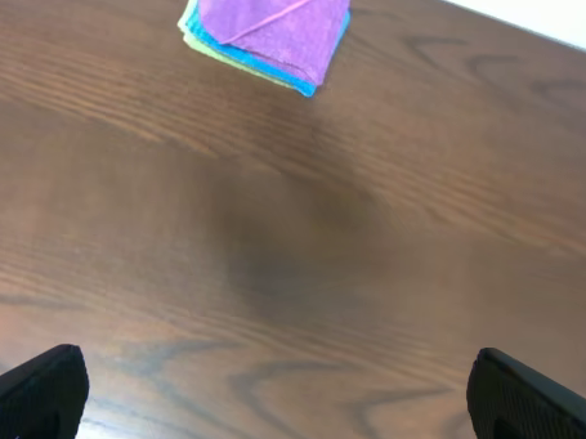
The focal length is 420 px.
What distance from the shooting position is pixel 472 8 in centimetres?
63.4

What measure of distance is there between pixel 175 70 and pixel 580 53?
60.2cm

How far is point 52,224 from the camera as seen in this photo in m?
0.379

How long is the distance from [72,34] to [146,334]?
33.7 centimetres

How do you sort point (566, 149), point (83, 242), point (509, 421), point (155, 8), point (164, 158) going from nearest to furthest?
point (509, 421) → point (83, 242) → point (164, 158) → point (155, 8) → point (566, 149)

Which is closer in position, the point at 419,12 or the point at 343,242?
the point at 343,242

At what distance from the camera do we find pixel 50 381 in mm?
79

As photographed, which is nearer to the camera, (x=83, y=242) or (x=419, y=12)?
(x=83, y=242)

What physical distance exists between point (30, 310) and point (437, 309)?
39.6cm

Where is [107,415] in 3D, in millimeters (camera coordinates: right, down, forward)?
(-157, 165, 344)

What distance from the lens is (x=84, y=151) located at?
410mm

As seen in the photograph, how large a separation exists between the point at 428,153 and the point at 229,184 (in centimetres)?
24.7

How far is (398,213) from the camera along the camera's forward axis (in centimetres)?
47.8

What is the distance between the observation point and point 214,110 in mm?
462

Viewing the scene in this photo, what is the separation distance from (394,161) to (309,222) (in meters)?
0.135

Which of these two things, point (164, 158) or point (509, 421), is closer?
point (509, 421)

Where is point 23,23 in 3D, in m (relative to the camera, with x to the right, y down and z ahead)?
(-0.293, -0.213, 0.437)

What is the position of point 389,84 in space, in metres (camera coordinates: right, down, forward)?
(0.122, -0.172, 0.536)

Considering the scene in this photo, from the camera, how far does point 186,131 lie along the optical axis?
17.49 inches

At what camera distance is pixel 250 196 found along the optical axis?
43.9 cm

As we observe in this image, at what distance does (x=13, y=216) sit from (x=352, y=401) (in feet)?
1.186

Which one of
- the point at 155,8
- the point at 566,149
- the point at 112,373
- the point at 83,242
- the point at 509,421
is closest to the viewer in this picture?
the point at 509,421

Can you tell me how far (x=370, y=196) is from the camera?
1.561 ft
